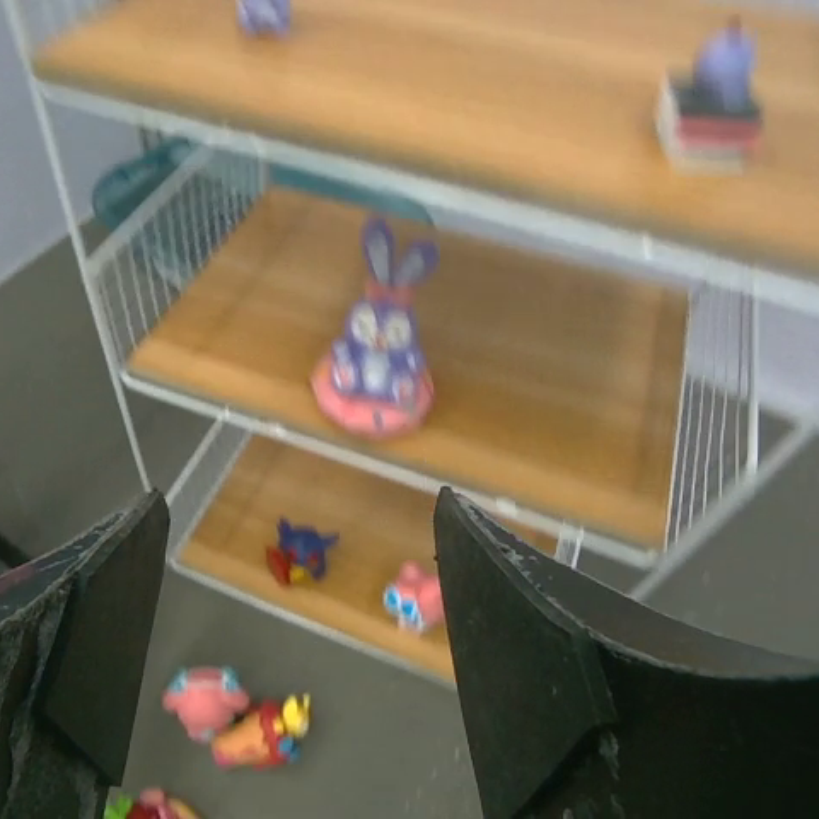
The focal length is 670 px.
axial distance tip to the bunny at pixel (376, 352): 0.159 m.
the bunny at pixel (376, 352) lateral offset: Right 0.034 m.
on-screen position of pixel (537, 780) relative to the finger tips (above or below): Below.
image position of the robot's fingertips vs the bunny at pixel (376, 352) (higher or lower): Lower.
